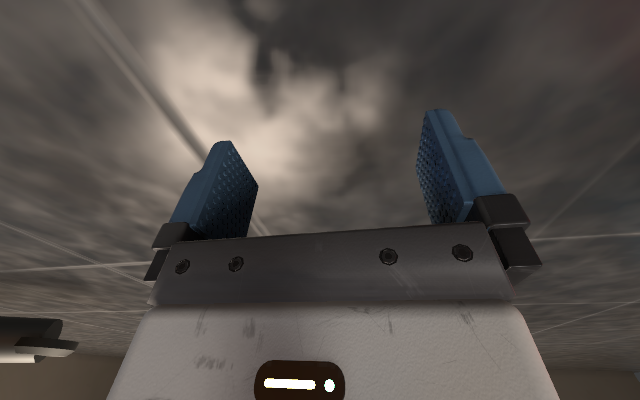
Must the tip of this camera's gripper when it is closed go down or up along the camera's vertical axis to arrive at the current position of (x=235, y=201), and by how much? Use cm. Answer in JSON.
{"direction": "down", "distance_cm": 2.5}

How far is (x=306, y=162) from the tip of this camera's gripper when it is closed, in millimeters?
58

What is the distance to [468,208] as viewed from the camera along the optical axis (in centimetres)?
7.7

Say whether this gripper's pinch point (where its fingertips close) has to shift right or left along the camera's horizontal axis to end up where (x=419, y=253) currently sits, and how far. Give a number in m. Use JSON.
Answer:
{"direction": "right", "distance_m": 0.021}

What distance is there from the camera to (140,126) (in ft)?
0.53

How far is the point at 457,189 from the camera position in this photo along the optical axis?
79mm

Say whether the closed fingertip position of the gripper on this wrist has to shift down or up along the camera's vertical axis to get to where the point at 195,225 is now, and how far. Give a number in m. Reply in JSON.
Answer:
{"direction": "down", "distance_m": 0.034}

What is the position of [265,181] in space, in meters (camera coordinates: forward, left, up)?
(0.204, 0.047, 0.016)

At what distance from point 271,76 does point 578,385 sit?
11.154 ft

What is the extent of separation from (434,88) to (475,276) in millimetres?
118

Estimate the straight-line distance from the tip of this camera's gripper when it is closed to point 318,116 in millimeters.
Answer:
37

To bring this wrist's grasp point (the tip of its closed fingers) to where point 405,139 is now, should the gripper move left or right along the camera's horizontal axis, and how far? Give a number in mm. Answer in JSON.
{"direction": "right", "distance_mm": 55}

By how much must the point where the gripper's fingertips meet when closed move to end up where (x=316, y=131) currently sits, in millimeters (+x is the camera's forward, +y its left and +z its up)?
(32, 6, 22)

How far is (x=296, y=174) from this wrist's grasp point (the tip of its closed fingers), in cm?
7.1

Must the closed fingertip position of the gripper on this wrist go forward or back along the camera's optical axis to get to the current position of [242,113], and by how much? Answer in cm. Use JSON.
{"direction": "forward", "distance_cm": 2.3}

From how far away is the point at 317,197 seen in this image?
220 mm

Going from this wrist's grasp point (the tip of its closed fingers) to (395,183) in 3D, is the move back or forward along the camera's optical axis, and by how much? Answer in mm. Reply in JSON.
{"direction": "forward", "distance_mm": 72}

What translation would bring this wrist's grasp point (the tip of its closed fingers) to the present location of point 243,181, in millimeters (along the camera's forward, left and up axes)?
(2, 47, -14)

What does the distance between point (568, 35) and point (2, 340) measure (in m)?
0.79

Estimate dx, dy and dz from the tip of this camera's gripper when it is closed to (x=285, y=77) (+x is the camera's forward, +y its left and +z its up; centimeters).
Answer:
(0.4, 2.3, 4.4)
